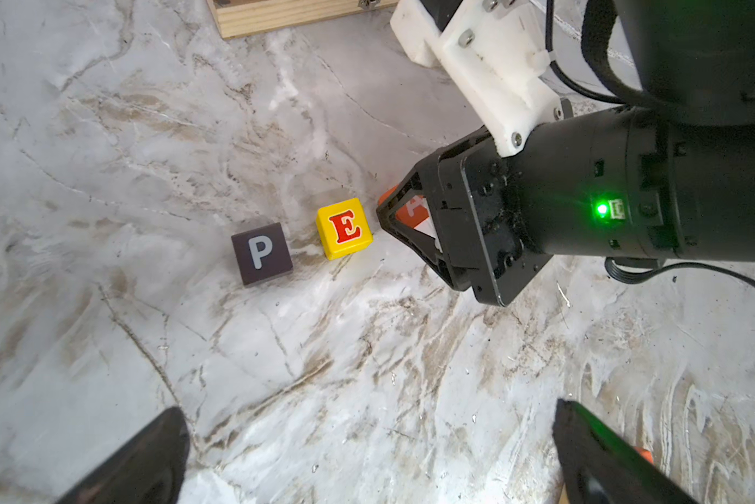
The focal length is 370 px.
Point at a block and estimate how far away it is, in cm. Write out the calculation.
Pixel: (343, 226)
Edges: (334, 204), (351, 252)
Span in pixels = sqrt((351 - 334)**2 + (252 - 204)**2) = 51 px
True span ~ 3.0 cm
Distance from the camera = focal length * true span / span in pixels = 370 * 3.0 / 51 = 21.8 cm
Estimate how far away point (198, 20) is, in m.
0.265
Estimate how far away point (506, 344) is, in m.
0.256
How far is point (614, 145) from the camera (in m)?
0.129
